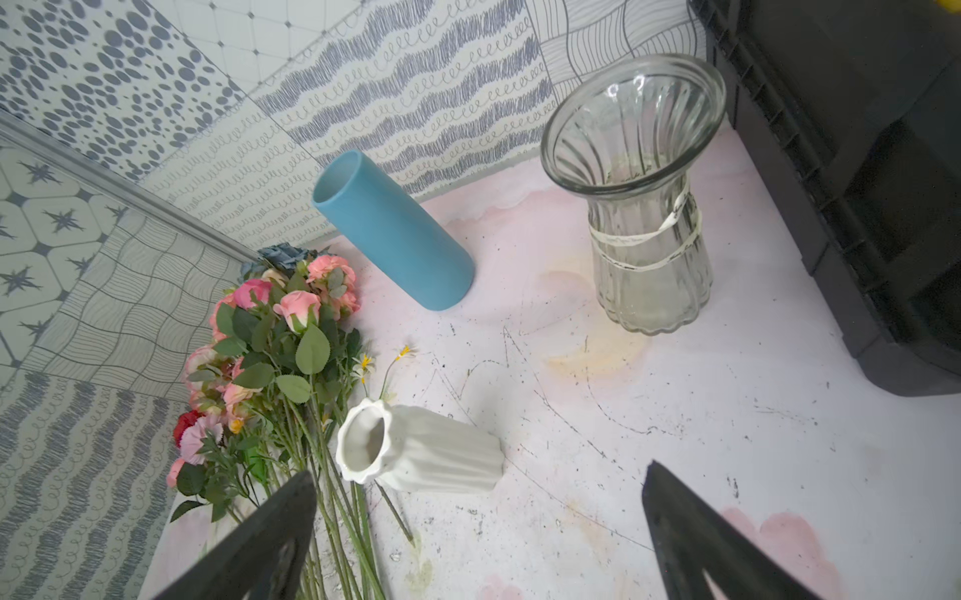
What size is the blue vase at (368, 207) along its longest edge?
Best guess, 218 millimetres.

Planning a pinch grasp on the blue vase at (368, 207): how wide is it?
Looks like 82 millimetres.

Of the red bloom and the blue vase at (368, 207), which lies nearer to the camera?
Looks like the blue vase.

